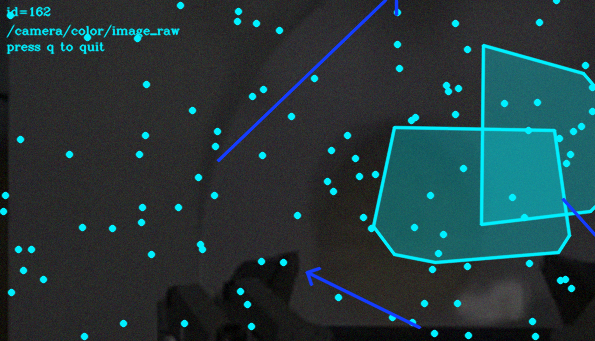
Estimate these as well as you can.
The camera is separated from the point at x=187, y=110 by 34.1 centimeters.
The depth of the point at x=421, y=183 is 32.3 centimeters.
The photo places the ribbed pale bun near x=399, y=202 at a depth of 32.2 centimeters.
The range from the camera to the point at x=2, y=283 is 118.4 centimeters.
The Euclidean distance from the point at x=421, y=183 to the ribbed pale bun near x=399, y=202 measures 1.5 centimeters.
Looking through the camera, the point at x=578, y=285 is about 18.9 centimeters away.
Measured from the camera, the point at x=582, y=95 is 31.6 centimeters away.
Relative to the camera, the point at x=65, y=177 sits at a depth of 34.8 centimeters.
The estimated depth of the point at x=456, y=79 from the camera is 32.0 centimeters.
